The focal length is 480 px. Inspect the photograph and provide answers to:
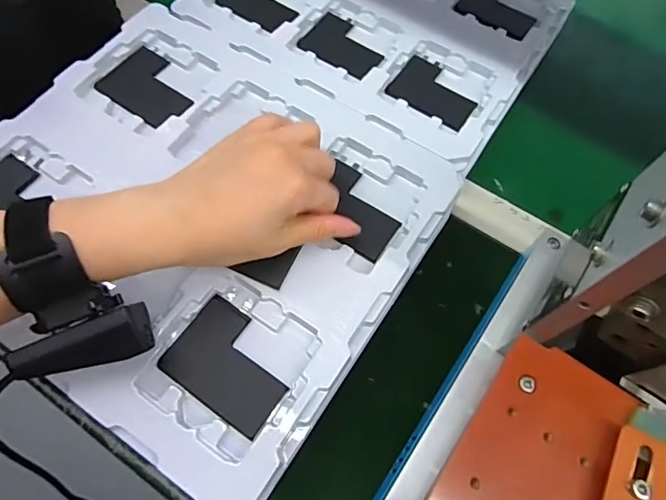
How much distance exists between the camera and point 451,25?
1.551 ft

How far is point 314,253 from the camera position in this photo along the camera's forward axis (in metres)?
0.33

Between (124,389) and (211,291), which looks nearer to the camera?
(124,389)

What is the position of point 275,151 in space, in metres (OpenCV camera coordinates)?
(-0.034, -0.060, 0.290)

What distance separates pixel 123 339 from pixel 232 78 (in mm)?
234

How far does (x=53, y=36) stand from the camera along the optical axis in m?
0.43

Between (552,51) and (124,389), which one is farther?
(552,51)

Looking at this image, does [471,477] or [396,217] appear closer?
[471,477]

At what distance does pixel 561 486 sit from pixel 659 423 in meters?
0.06

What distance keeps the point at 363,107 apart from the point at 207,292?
0.21 meters

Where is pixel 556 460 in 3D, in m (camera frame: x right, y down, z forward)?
(0.111, 0.104, 0.239)

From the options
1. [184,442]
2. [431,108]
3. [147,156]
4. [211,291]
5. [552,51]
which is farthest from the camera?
[552,51]

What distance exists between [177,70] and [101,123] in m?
0.08

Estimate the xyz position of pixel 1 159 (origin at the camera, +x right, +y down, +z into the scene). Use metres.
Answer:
(-0.248, -0.069, 0.364)

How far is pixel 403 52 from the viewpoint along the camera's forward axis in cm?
44.7

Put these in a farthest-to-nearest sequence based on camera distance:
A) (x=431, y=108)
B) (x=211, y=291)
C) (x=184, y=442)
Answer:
(x=431, y=108) > (x=211, y=291) > (x=184, y=442)

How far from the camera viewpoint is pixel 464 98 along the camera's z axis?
0.44 meters

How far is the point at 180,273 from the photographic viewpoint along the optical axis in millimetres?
320

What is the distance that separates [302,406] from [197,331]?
0.09 metres

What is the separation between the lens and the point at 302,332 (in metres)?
0.32

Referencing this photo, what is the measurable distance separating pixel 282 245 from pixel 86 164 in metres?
0.17

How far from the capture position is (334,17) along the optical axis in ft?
1.55

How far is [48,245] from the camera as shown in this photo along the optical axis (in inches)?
9.42
